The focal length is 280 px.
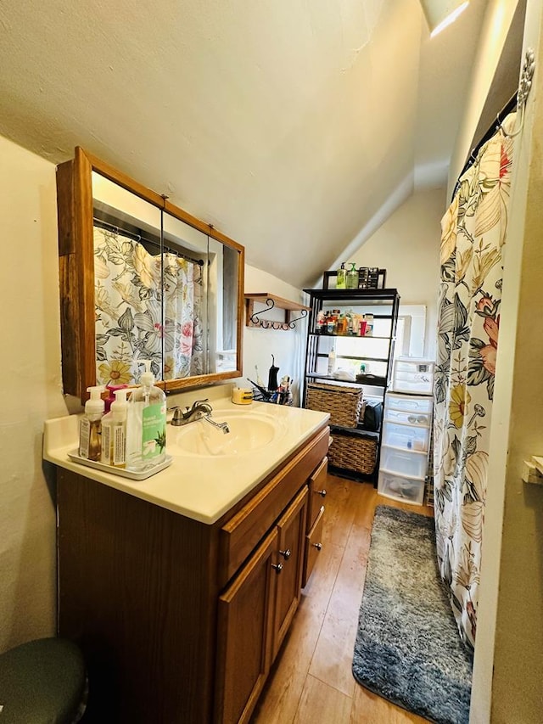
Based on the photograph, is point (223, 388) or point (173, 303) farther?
point (223, 388)

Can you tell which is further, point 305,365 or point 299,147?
point 305,365

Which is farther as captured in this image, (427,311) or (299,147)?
(427,311)

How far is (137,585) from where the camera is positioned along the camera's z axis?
2.20 feet

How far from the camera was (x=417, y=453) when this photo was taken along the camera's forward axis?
6.87ft

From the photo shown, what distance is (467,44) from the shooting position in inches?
48.3

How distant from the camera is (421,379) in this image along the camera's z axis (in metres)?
2.32

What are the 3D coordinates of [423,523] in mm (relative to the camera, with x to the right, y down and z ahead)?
(1037, 1098, 1892)

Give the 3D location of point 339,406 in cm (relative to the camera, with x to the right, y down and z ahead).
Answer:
(57, 37, 233)

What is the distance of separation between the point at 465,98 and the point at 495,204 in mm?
1061

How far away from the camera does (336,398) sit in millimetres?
2348

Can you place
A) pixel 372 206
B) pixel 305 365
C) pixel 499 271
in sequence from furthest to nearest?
pixel 305 365 → pixel 372 206 → pixel 499 271

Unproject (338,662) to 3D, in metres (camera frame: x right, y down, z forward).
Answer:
(0.25, 1.13, 1.04)

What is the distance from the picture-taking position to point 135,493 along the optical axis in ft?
2.05

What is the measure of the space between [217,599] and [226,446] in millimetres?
572

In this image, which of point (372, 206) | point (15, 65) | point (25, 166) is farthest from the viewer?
point (372, 206)

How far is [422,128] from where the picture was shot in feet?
5.70

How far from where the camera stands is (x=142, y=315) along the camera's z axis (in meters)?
1.01

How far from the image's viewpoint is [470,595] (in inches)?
41.2

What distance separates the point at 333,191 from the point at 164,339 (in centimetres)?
138

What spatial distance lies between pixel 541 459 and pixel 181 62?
4.37 ft

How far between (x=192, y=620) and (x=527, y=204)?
1.18 metres

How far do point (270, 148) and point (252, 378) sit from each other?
123 centimetres
